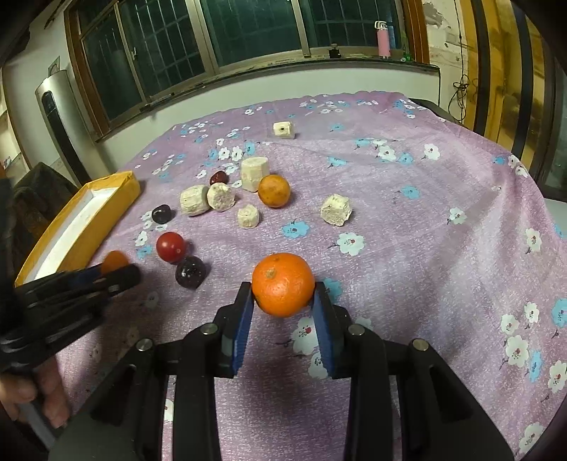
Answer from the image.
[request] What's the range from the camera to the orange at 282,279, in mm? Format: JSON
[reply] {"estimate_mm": 100}
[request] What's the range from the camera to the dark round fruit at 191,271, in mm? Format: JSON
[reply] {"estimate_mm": 156}
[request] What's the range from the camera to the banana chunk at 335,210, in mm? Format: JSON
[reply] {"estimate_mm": 170}
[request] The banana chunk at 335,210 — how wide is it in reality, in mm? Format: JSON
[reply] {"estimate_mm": 24}
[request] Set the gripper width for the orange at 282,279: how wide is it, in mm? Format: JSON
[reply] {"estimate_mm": 30}
